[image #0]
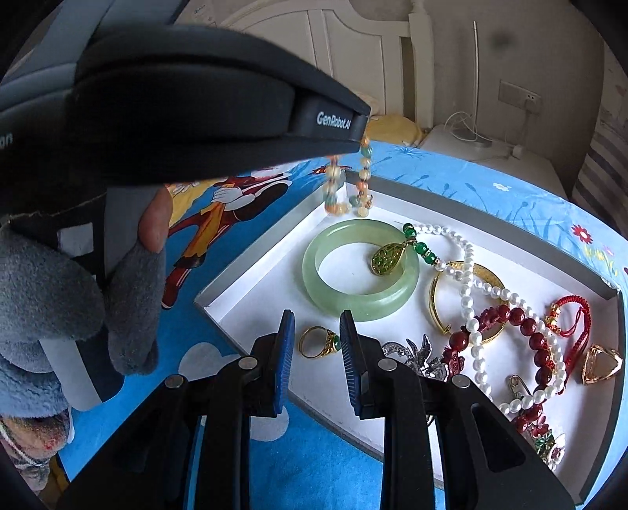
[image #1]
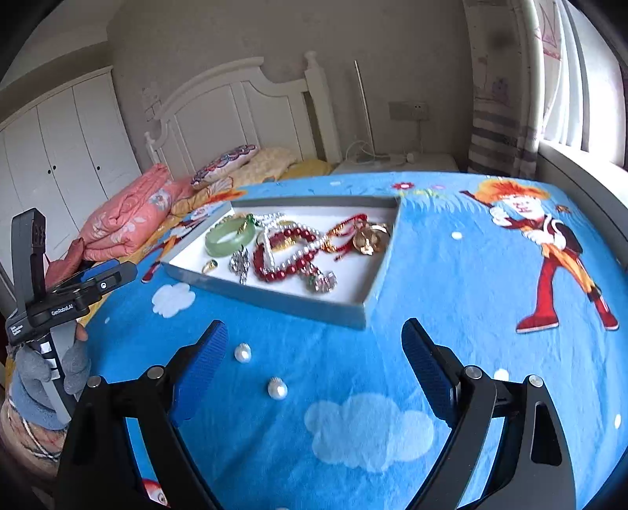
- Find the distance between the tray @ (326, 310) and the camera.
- 18.2 centimetres
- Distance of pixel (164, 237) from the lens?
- 44.5 centimetres
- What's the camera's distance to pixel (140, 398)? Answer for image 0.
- 12.4 centimetres
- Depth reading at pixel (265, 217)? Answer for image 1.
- 36.5 centimetres
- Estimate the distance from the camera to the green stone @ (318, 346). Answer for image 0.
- 13.8 centimetres
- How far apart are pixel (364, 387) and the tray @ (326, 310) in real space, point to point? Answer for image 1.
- 6.5 centimetres
